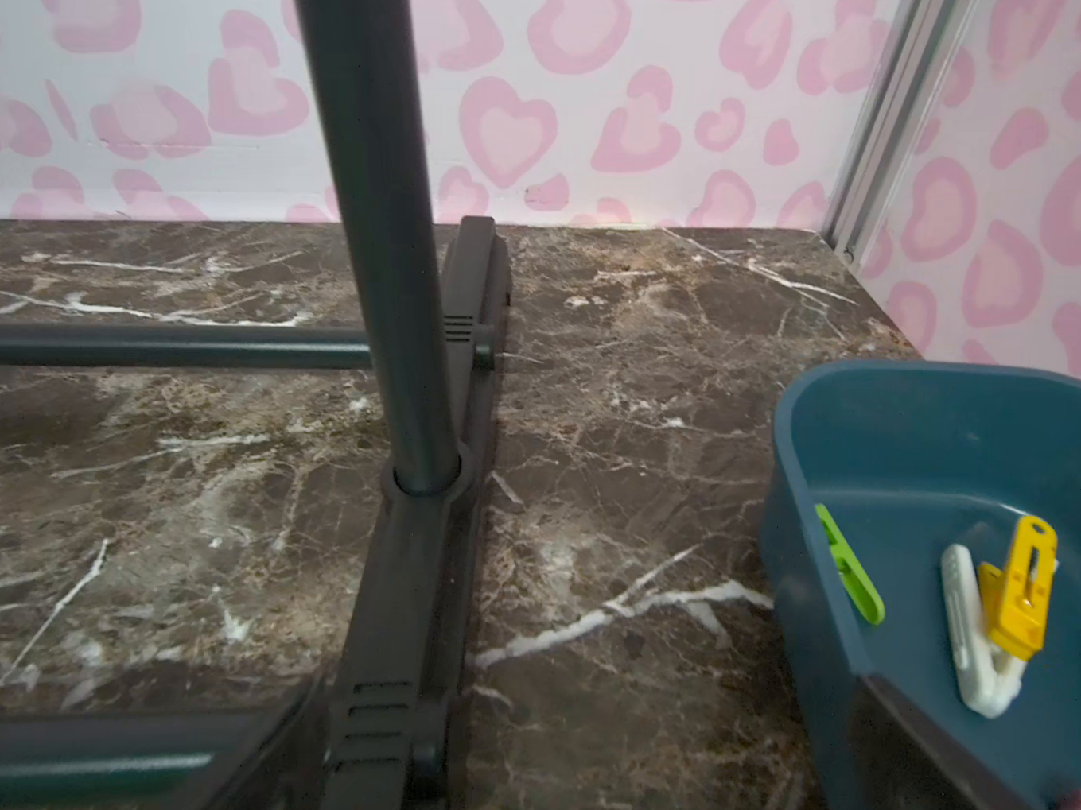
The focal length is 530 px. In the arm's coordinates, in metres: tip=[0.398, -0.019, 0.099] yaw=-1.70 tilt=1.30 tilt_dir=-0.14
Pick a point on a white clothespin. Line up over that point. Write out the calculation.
White clothespin: pixel (968, 636)
Spot straight below the gripper: (574, 802)
Offset right in the picture ≈ 0.139 m
Offset up in the picture ≈ 0.046 m
Picture right, in the arm's axes = (cos(yaw), sin(yaw)) = (cos(-1.70), sin(-1.70)) = (-0.129, -0.992)
Picture up, in the arm's axes = (-sin(yaw), cos(yaw)) = (0.992, -0.129)
Move = offset right · picture right + offset up · picture up = 0.139 · (-0.129, -0.992) + 0.046 · (0.992, -0.129) = (0.028, -0.144) m
Goal = tip + move = (0.398, -0.019) + (0.028, -0.144) = (0.426, -0.163) m
Length of the move = √(0.028² + (-0.144)²) = 0.147 m
Lined up already (within 0.02 m)? 0.147 ≥ 0.02, so no
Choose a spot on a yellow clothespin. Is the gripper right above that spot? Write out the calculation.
Yellow clothespin: pixel (1021, 590)
Spot straight below the gripper: (574, 802)
Offset right in the picture ≈ 0.154 m
Offset up in the picture ≈ 0.055 m
Picture right, in the arm's axes = (cos(yaw), sin(yaw)) = (cos(-1.70), sin(-1.70)) = (-0.129, -0.992)
Picture up, in the arm's axes = (-sin(yaw), cos(yaw)) = (0.992, -0.129)
Move = offset right · picture right + offset up · picture up = 0.154 · (-0.129, -0.992) + 0.055 · (0.992, -0.129) = (0.035, -0.160) m
Goal = tip + move = (0.398, -0.019) + (0.035, -0.160) = (0.433, -0.179) m
Length of the move = √(0.035² + (-0.160)²) = 0.164 m
Lined up (within 0.02 m)? 0.164 ≥ 0.02, so no
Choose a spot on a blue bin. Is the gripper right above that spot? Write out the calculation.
Blue bin: pixel (904, 383)
Spot straight below the gripper: (574, 802)
Offset right in the picture ≈ 0.128 m
Offset up in the picture ≈ 0.122 m
Picture right, in the arm's axes = (cos(yaw), sin(yaw)) = (cos(-1.70), sin(-1.70)) = (-0.129, -0.992)
Picture up, in the arm's axes = (-sin(yaw), cos(yaw)) = (0.992, -0.129)
Move = offset right · picture right + offset up · picture up = 0.128 · (-0.129, -0.992) + 0.122 · (0.992, -0.129) = (0.105, -0.143) m
Goal = tip + move = (0.398, -0.019) + (0.105, -0.143) = (0.503, -0.162) m
Length of the move = √(0.105² + (-0.143)²) = 0.177 m
Lined up (within 0.02 m)? 0.177 ≥ 0.02, so no
